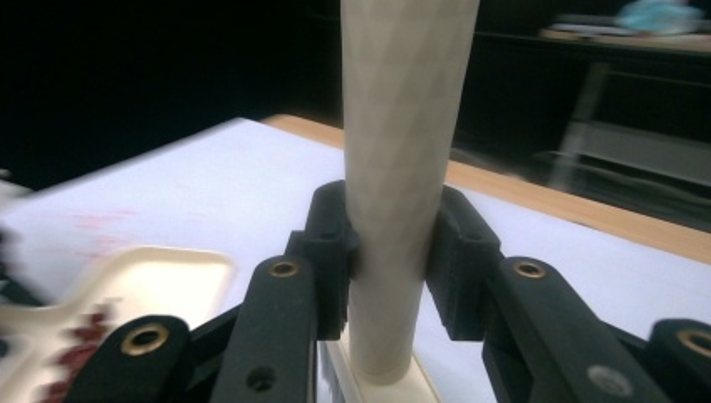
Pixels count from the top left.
From the viewpoint of this photo, pixel (336, 299) is 79 millimetres away.
In camera coordinates, the brush handle at (401, 177) has a depth of 76 millimetres.
In camera coordinates, pixel (113, 121) has a depth of 1047 millimetres.
The camera's distance to pixel (554, 193) is greater than its distance to pixel (440, 44) by 408 millimetres.
Judging by eye, pixel (155, 136) is 1175 millimetres from the camera.
